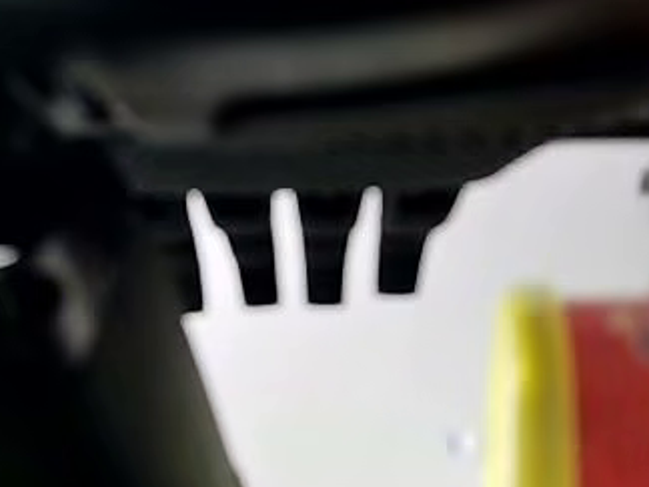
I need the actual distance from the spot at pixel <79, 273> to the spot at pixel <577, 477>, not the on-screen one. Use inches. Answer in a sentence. The actual distance between the spot at pixel <79, 273> and the spot at pixel <577, 477> is close to 3.8 inches.
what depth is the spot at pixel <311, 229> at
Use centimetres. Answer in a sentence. The camera sees the spot at pixel <311, 229> at a depth of 16.0 centimetres.
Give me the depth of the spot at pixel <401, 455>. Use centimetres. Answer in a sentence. The range from the camera to the spot at pixel <401, 455> is 85.0 centimetres.
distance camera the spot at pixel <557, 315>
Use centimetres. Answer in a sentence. In camera coordinates, the spot at pixel <557, 315> has a depth of 12.6 centimetres.
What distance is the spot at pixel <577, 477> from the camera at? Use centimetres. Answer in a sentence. In camera coordinates, the spot at pixel <577, 477> has a depth of 11.1 centimetres.
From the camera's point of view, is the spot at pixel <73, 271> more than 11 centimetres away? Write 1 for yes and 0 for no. 0
